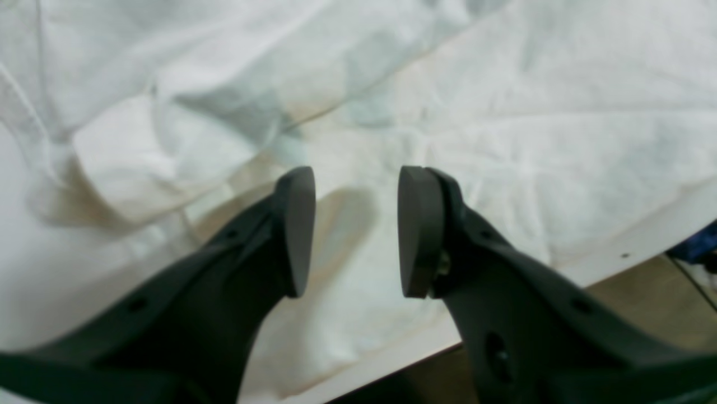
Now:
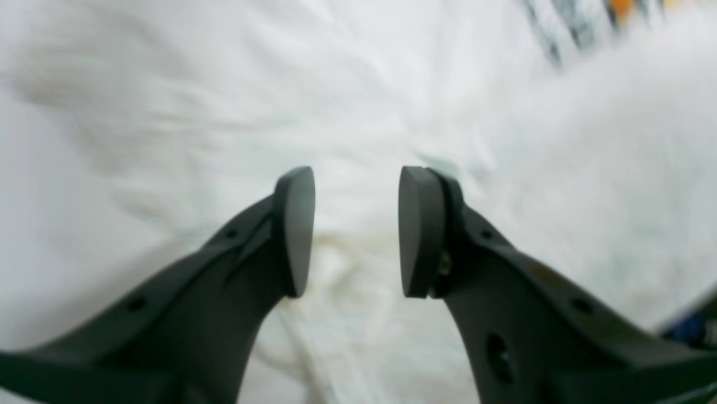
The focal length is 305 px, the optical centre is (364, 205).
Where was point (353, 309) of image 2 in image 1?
hidden
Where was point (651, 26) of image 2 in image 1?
out of view
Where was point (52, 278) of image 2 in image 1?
out of view
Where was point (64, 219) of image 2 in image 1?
out of view
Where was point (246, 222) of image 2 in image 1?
on the gripper
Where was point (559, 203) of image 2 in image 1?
[572, 39]
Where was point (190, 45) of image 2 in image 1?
out of view
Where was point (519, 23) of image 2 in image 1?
out of view
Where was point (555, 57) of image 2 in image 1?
out of view
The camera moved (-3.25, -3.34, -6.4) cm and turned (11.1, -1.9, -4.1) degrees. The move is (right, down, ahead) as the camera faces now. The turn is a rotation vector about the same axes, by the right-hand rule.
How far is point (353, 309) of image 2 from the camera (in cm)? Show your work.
Match in image 1: hidden, so can't triangulate
Estimated depth ≈ 19.9 cm
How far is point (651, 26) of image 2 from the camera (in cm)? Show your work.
Match in image 1: out of view, so can't triangulate
Estimated depth ≈ 16.8 cm
